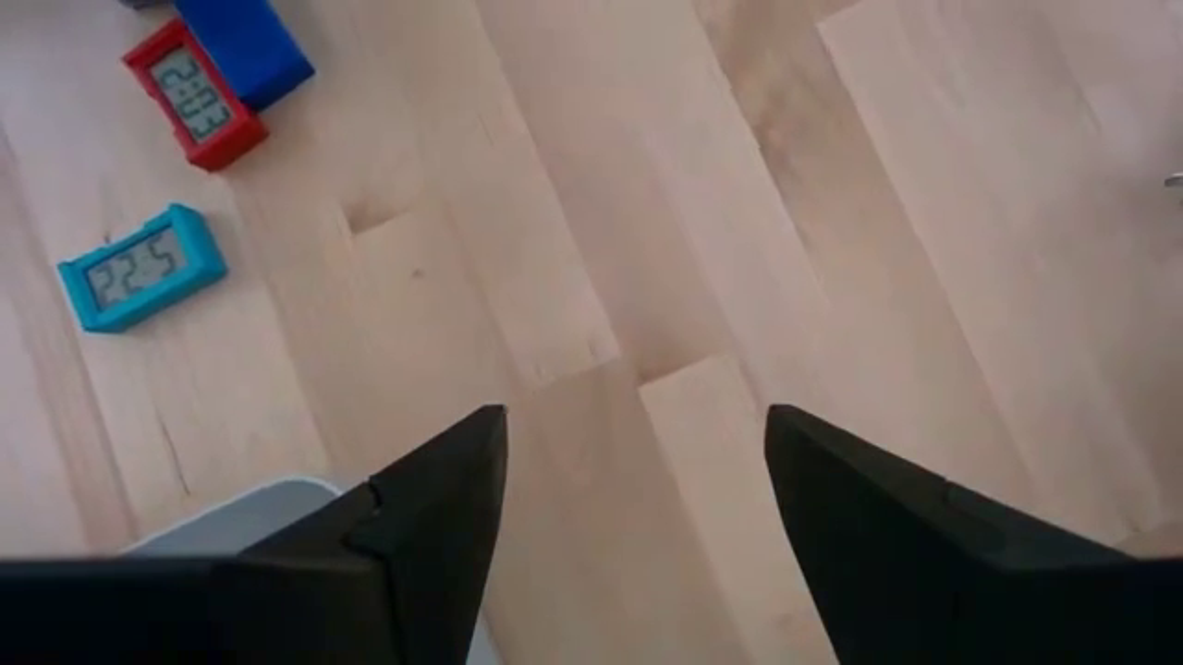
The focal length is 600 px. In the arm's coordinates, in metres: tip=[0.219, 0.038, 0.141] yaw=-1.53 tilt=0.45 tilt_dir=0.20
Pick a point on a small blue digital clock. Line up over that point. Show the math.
Small blue digital clock: pixel (124, 279)
Where the gripper would land: (640, 401)
Gap right in the picture ~ -0.234 m
Gap up in the picture ~ 0.053 m
Picture right, in the arm's axes = (cos(yaw), sin(yaw)) = (cos(-1.53), sin(-1.53)) = (0.041, -0.999)
Picture up, in the arm's axes = (-sin(yaw), cos(yaw)) = (0.999, 0.041)
Move = gap right * picture right + gap up * picture up = -0.234 * (0.041, -0.999) + 0.053 * (0.999, 0.041) = (0.043, 0.236) m
Target = tip + move = (0.219, 0.038) + (0.043, 0.236) = (0.262, 0.274) m
Distance to move = sqrt(0.043**2 + 0.236**2) = 0.240 m
Lined up before moving (within 0.02 m)? 0.240 >= 0.02, so no
